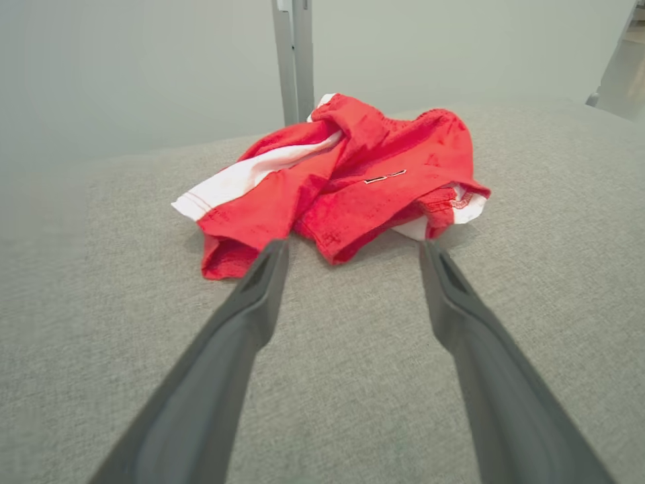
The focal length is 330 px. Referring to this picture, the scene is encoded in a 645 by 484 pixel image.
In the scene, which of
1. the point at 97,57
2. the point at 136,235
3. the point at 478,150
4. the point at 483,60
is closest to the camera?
the point at 136,235

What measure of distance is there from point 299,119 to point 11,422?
690mm

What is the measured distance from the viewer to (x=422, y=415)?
6.57 inches

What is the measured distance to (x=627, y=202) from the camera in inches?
11.62

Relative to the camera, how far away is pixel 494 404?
0.06 m

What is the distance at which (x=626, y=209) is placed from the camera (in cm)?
28.6

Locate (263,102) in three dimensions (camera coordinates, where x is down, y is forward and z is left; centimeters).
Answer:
(-29.4, 68.6, 12.4)

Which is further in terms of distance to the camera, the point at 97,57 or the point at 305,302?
the point at 97,57

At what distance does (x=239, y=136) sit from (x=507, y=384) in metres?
0.73

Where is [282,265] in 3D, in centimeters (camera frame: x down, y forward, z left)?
(0.7, 9.7, 1.2)

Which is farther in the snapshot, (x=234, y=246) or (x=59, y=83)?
(x=59, y=83)

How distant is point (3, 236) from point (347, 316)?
28.7cm

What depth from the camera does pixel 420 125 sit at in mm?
326

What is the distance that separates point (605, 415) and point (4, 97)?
2.719ft

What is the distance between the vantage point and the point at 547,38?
0.84 metres

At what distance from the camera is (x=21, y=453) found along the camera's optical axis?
15.6 cm

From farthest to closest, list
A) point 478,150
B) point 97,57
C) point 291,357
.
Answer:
point 97,57 → point 478,150 → point 291,357

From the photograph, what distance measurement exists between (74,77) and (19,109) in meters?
0.10

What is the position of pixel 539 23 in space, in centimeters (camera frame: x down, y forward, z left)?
(-58.4, 80.1, -57.8)

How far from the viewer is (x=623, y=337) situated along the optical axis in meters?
0.20

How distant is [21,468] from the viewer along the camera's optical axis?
15.1cm

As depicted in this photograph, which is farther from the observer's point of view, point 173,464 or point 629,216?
point 629,216

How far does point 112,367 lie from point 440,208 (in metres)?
0.21
